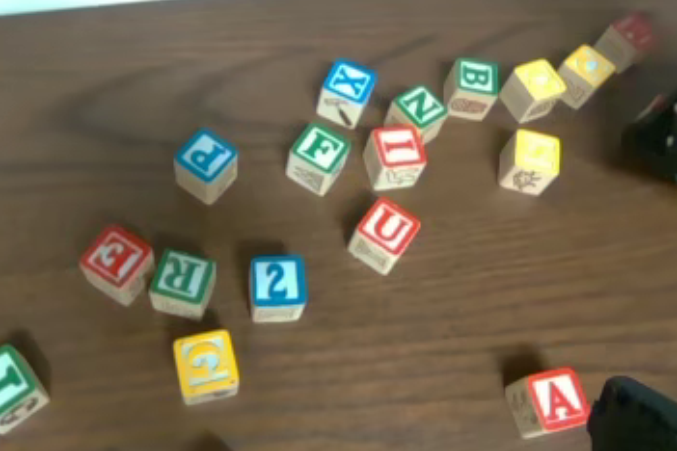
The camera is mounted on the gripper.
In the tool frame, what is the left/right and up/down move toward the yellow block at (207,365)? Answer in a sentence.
To line the gripper up with the yellow block at (207,365) in its own frame, it should move 4.1cm left and 15.4cm down.
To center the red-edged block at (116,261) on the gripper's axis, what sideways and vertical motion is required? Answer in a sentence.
The in-plane displacement from the gripper axis to the red-edged block at (116,261) amounts to 9.5cm left and 11.7cm down.
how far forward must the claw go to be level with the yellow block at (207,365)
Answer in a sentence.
Counting only the direction the gripper points, the yellow block at (207,365) is ahead of the jaw tips by 18.5cm.
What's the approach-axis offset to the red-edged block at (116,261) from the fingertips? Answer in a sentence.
The forward offset of the red-edged block at (116,261) from the gripper's fingertips along the gripper's axis is 22.7cm.
